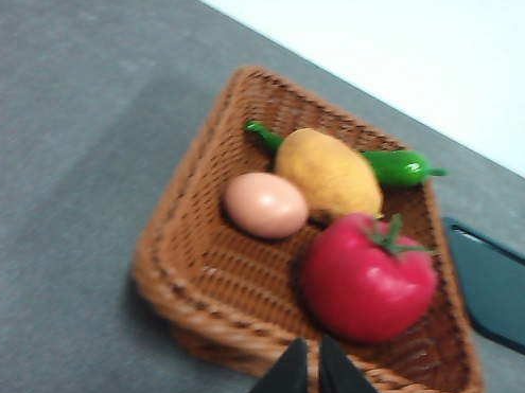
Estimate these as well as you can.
- sideways offset the orange-yellow fruit vs gripper
[millimeters] Digits only. Count right as positive.
= 10
- sideways offset the basket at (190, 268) vs gripper
[millimeters] Digits only. Positive means right.
= -73
- sideways offset the pale egg vs gripper
[millimeters] Digits only. Positive means right.
= -32
- sideways offset the tomato vs gripper
[millimeters] Digits only. Positive means right.
= 30
- sideways offset the green pepper vs gripper
[millimeters] Digits only. Count right as positive.
= 70
